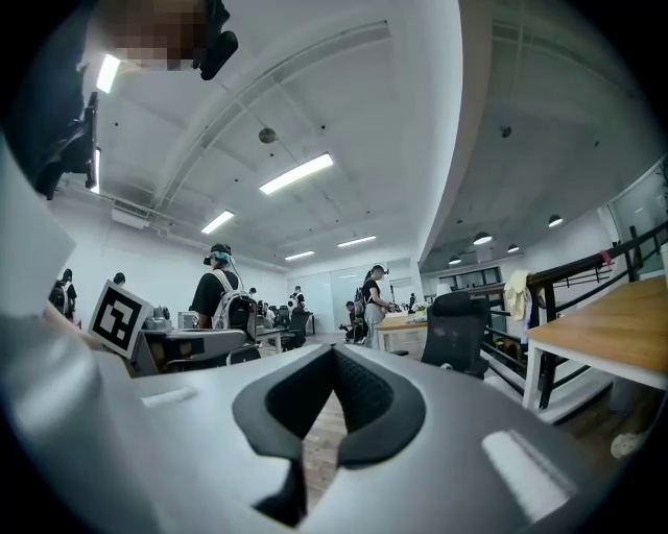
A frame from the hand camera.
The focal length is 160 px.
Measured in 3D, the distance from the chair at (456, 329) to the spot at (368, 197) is 3.95m.
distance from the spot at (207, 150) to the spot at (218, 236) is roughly 3.08m
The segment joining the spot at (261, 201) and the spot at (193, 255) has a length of 2.65m.
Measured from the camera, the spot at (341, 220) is 5.19m away.
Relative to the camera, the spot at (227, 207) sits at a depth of 3.64m.
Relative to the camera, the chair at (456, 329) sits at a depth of 0.93m.
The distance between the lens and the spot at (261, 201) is 3.74m.
